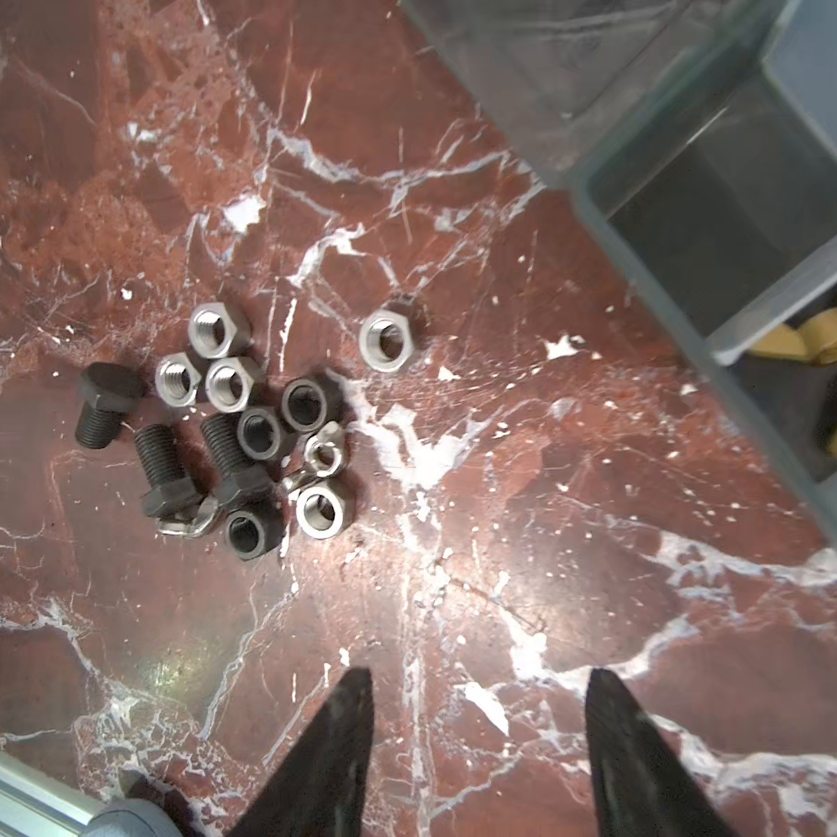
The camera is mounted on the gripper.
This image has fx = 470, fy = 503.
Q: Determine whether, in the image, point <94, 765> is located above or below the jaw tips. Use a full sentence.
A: In the image, point <94, 765> is below the jaw tips.
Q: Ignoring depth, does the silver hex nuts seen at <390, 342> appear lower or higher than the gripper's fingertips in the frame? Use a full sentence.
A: The silver hex nuts seen at <390, 342> is higher in the frame.
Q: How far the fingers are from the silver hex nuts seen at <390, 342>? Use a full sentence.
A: The silver hex nuts seen at <390, 342> is located 150mm from the end effector's fingertips.
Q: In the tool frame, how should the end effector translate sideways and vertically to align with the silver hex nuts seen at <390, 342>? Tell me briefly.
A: You'd move 35mm left and 22mm up.
